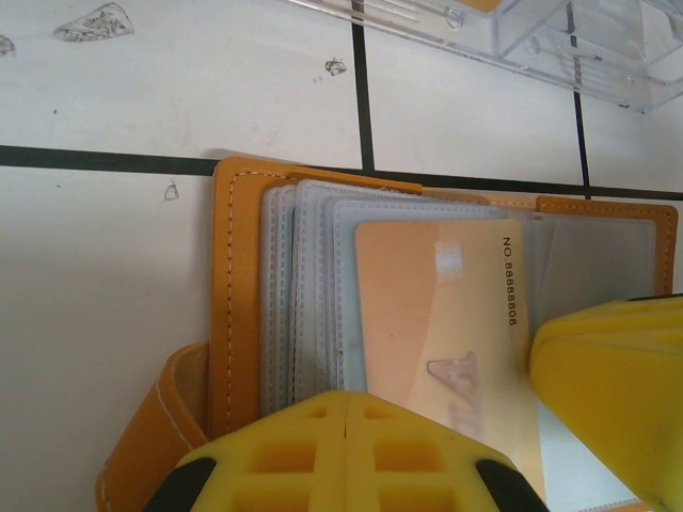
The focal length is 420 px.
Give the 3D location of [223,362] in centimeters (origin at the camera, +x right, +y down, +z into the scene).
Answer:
(-2.5, 2.2, 9.1)

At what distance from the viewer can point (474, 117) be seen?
13.8 cm

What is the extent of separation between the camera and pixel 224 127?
0.10 metres

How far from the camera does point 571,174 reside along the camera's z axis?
15.9 cm

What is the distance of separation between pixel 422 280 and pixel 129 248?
0.07 metres

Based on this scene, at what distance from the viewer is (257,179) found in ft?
0.32

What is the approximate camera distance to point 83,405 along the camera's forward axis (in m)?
0.08

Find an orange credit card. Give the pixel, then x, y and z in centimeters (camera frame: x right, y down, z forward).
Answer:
(427, 310), at (2.1, 1.3, 10.3)

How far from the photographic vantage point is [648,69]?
0.627ft

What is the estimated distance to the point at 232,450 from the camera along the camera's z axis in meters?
0.07

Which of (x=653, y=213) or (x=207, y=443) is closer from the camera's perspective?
(x=207, y=443)

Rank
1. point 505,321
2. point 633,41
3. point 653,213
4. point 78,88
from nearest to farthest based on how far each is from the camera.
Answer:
point 78,88 < point 505,321 < point 653,213 < point 633,41

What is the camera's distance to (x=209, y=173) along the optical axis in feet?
0.32

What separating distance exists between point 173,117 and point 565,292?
119 millimetres

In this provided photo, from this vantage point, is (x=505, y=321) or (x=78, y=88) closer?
(x=78, y=88)

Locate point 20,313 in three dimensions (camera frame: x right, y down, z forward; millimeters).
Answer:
(-60, 10, 79)

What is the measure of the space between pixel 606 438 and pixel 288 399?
68 mm

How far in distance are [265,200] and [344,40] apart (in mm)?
55
